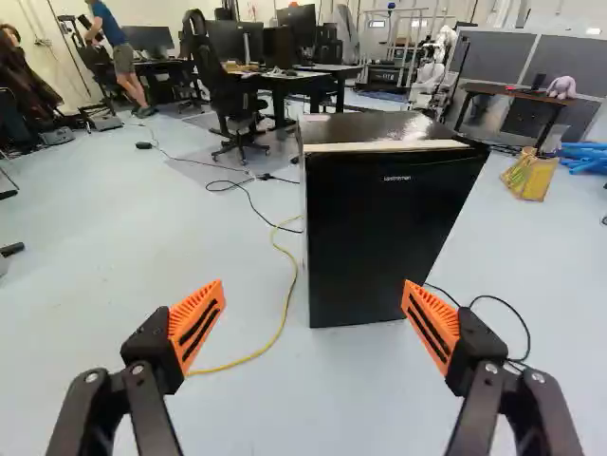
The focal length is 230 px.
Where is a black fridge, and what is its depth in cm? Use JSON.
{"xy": [390, 229], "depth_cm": 69.3}
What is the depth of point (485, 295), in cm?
119.0
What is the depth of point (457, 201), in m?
0.65
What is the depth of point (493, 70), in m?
2.67
